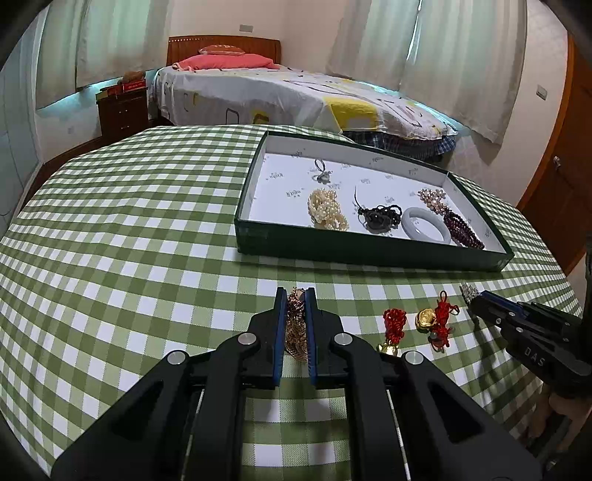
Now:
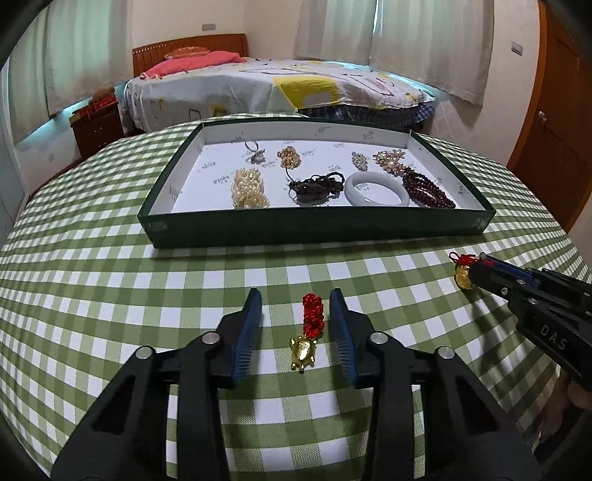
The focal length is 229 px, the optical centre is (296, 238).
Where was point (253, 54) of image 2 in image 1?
[285, 62]
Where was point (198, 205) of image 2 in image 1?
[277, 215]
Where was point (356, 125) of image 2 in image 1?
[403, 160]
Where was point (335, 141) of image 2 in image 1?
[385, 172]
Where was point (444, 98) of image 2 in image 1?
[466, 134]
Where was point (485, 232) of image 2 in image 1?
[502, 271]
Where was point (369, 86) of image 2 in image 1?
[401, 114]
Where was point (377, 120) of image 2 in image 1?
[403, 149]
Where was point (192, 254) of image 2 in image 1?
[281, 264]
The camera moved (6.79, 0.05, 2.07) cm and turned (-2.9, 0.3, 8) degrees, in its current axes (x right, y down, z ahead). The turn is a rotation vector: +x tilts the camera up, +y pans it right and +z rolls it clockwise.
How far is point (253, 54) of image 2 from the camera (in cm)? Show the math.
Same point in image 1: (285, 62)
Lens distortion: too large to triangulate
Depth by eye ≈ 203.7 cm
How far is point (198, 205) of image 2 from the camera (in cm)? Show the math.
Same point in image 1: (277, 215)
Lens distortion: too large to triangulate
Depth by eye ≈ 19.9 cm
